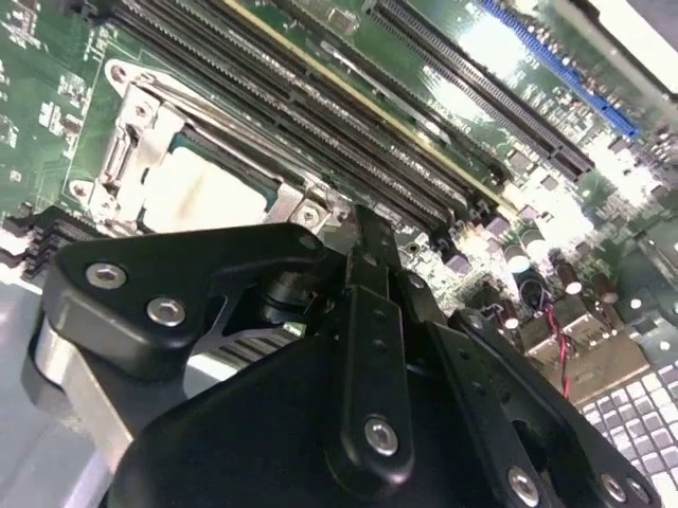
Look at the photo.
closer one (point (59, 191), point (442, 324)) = point (442, 324)
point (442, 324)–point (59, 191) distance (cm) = 17
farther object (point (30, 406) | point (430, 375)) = point (30, 406)
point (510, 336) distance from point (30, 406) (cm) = 21
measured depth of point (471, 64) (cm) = 13
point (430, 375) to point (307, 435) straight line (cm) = 4
